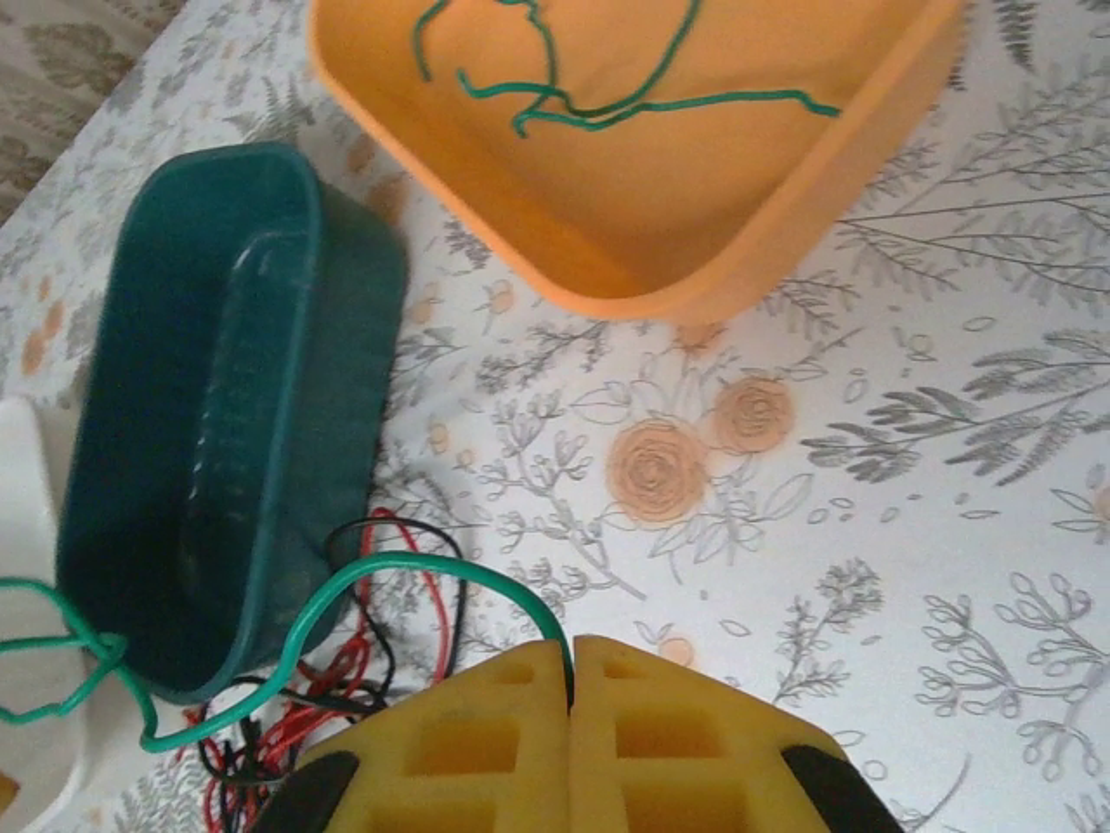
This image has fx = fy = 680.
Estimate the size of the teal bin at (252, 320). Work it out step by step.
Physical size ≈ 23.4 cm
Edges: (175, 701), (286, 147)
Size in pixels = sqrt((286 - 175)^2 + (701 - 147)^2) = 565 px
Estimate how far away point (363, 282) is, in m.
0.284
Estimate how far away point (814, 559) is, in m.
0.218
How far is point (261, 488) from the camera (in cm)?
36.9
